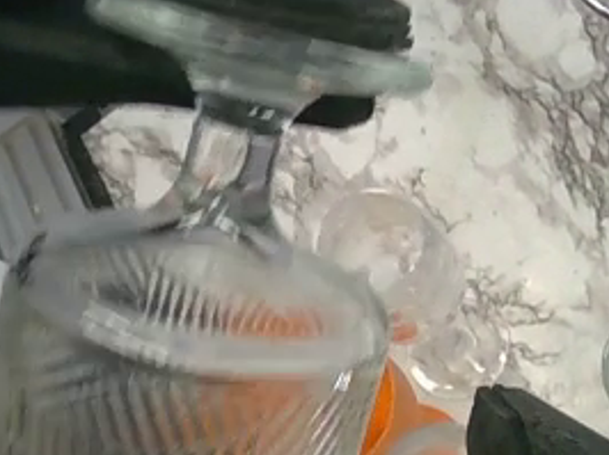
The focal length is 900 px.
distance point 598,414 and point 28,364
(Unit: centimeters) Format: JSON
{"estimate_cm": 46.7}
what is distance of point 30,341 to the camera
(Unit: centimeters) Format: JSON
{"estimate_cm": 13.3}
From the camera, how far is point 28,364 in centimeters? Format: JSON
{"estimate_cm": 13.4}
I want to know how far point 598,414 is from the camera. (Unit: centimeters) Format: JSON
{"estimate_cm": 53.7}
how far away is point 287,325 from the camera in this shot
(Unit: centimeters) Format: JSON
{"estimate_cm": 13.4}
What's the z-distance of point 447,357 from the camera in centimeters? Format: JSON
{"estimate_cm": 59.2}
